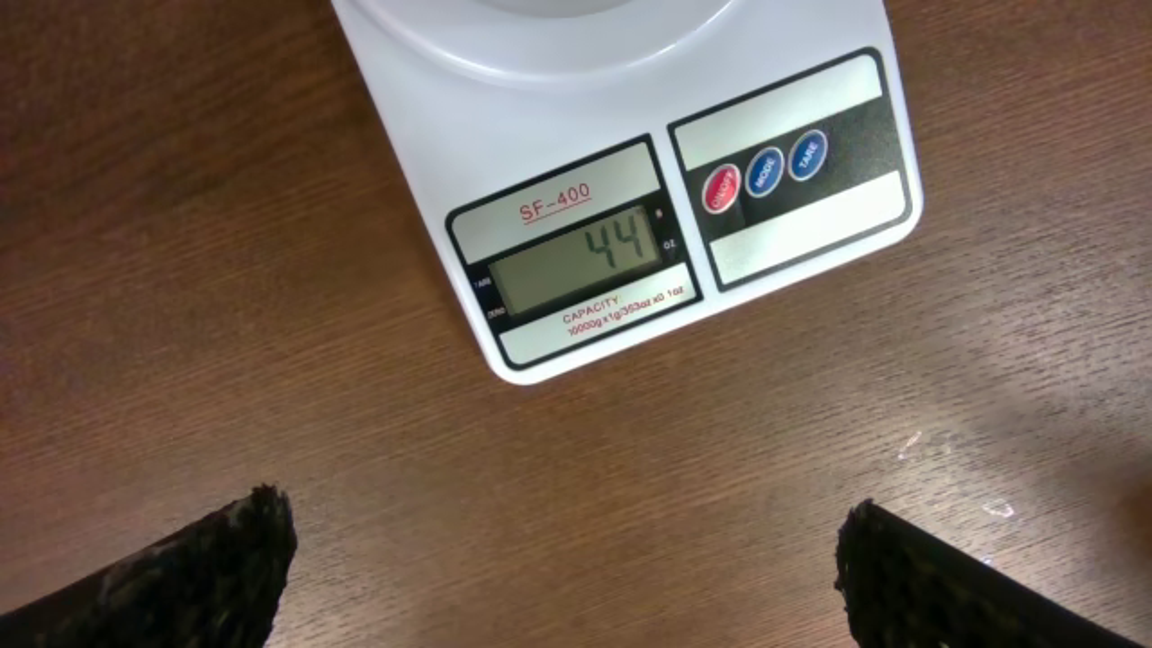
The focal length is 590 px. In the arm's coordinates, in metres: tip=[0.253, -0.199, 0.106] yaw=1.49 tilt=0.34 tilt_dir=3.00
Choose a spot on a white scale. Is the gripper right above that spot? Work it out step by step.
White scale: pixel (594, 270)
Going straight down, the gripper lands at: (567, 381)
Error right in the image ~ 0.009 m
Error up in the image ~ 0.040 m
Image right, in the arm's axes = (cos(yaw), sin(yaw)) = (cos(1.49), sin(1.49)) = (0.081, 0.997)
Image up, in the arm's axes = (-sin(yaw), cos(yaw)) = (-0.997, 0.081)
Move = error right * image right + error up * image up = 0.009 * (0.081, 0.997) + 0.040 * (-0.997, 0.081) = (-0.039, 0.012) m
Target = tip + move = (0.253, -0.199) + (-0.039, 0.012) = (0.214, -0.187) m
Distance to move = sqrt((-0.039)**2 + 0.012**2) = 0.041 m
Lined up (within 0.02 m)? 0.041 >= 0.02, so no
